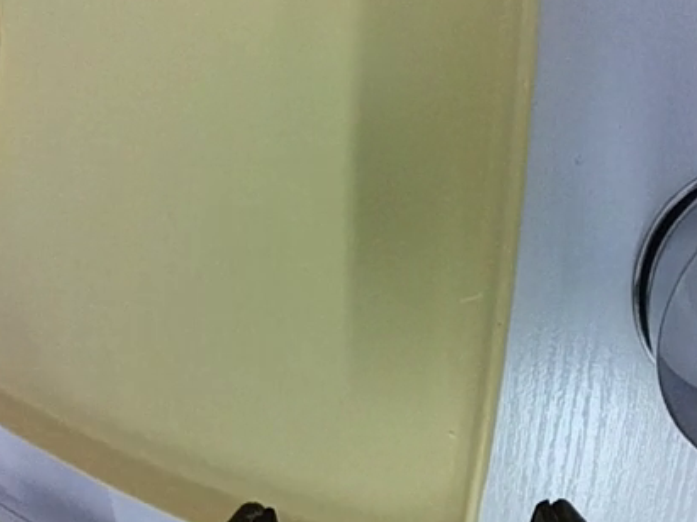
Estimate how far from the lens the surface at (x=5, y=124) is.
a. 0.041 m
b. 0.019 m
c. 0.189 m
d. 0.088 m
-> c
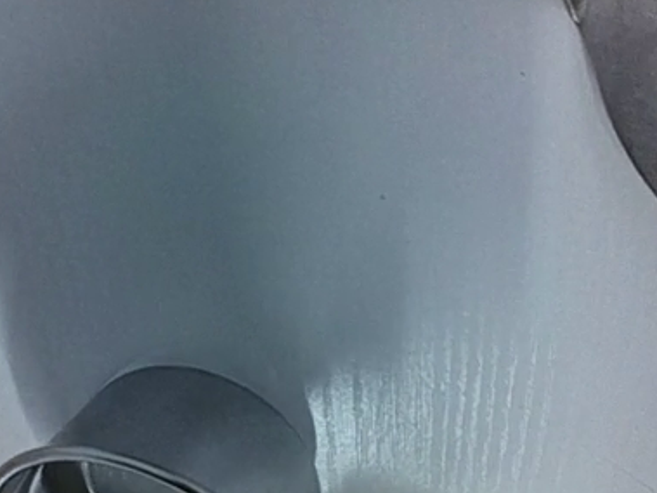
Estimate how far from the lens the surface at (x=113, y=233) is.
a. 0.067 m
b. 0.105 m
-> b
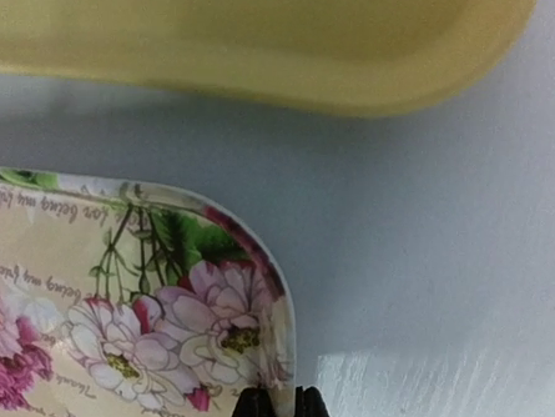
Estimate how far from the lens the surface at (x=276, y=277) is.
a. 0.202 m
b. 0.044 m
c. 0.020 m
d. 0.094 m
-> d
